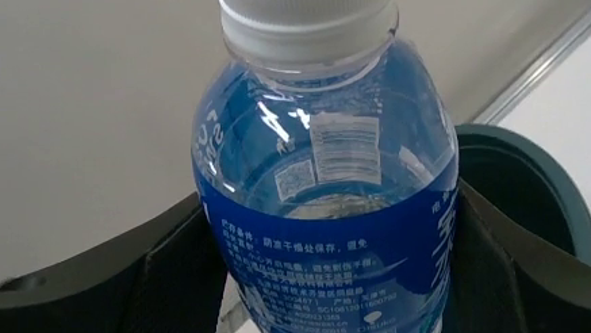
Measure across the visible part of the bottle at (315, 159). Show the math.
True size ≈ 5.6 cm
Opposite edges: (192, 159), (459, 159)
Apparent size = 459 - 192 = 267 px
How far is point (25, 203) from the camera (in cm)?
61.3
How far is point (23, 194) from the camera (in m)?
0.606
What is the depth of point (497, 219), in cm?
11.2
